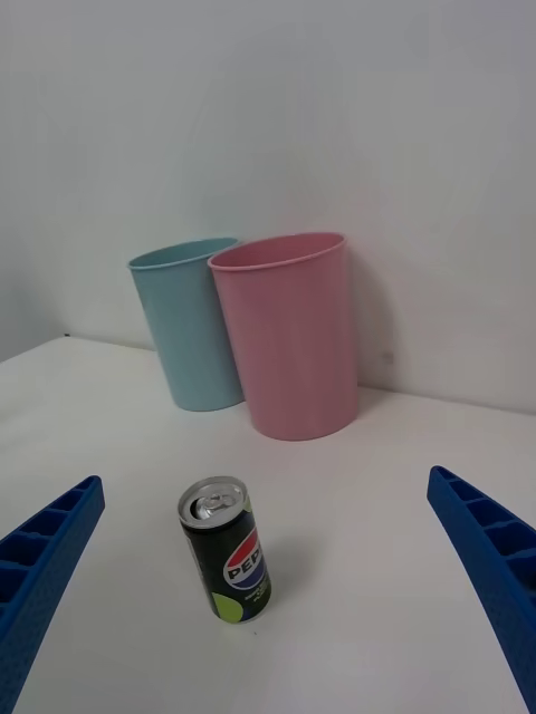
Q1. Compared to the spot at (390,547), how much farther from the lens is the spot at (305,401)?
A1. 140 mm.

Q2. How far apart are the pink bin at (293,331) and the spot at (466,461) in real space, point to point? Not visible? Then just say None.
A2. 225 mm.

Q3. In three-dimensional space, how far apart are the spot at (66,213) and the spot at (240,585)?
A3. 852 mm.

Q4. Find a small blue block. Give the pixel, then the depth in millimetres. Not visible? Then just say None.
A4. None

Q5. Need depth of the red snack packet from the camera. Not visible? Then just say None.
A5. None

